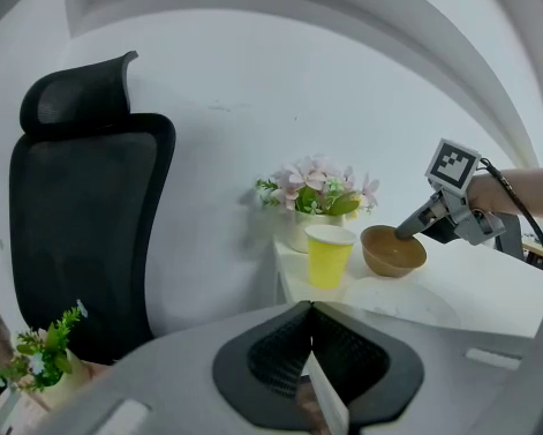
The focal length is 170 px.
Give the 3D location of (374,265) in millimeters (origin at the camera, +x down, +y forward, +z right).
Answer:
(79, 239, 161)

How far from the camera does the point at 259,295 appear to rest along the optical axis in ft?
1.545

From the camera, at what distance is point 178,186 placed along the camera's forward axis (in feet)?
1.281

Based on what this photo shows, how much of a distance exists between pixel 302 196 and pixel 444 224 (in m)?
0.257

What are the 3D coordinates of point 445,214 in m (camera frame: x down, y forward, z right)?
(-0.006, 0.183, 0.261)

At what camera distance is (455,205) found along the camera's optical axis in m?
0.156

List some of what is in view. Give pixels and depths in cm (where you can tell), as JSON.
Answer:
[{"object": "plate", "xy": [401, 300]}, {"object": "bowl", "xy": [391, 254], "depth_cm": 26.3}, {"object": "cup", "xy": [330, 256], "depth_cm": 21.0}]

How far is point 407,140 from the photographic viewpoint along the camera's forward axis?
413 mm

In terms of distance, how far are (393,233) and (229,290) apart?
421 mm

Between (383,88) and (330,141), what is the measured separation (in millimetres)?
255

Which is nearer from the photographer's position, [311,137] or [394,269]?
[394,269]

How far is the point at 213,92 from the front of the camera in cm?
35.1

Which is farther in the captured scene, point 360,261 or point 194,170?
point 194,170

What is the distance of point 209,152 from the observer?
38.2 centimetres

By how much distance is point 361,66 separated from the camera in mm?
352

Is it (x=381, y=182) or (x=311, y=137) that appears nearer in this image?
(x=311, y=137)

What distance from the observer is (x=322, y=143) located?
0.400 m

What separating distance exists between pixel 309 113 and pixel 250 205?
266 millimetres
